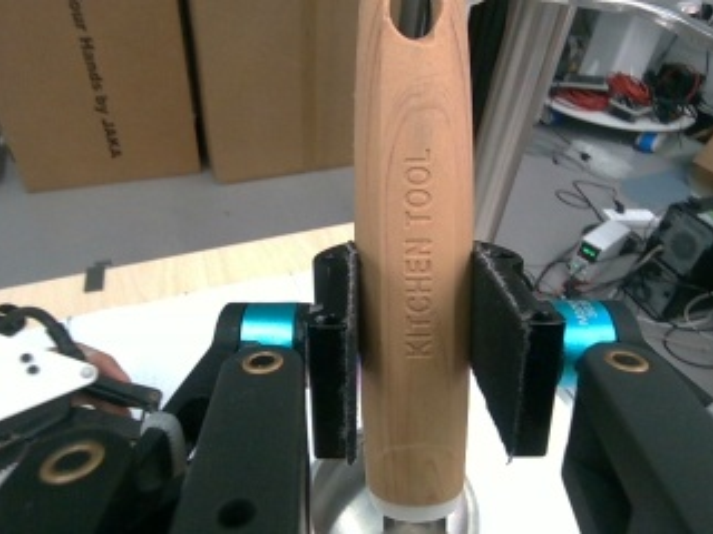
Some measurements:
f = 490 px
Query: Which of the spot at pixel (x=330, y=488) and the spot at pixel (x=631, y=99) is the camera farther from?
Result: From the camera's viewpoint, the farther of the spot at pixel (x=330, y=488) and the spot at pixel (x=631, y=99) is the spot at pixel (x=631, y=99).
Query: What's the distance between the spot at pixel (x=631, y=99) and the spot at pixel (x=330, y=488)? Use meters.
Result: Taking depth into account, the spot at pixel (x=631, y=99) and the spot at pixel (x=330, y=488) are 2.7 m apart.
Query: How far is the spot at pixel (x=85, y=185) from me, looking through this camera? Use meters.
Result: The distance from the camera to the spot at pixel (x=85, y=185) is 1.8 m.
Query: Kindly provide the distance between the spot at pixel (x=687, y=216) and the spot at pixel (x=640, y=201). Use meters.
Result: The segment joining the spot at pixel (x=687, y=216) and the spot at pixel (x=640, y=201) has a length of 0.8 m.
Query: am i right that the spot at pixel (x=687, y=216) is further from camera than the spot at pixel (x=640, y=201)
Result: No
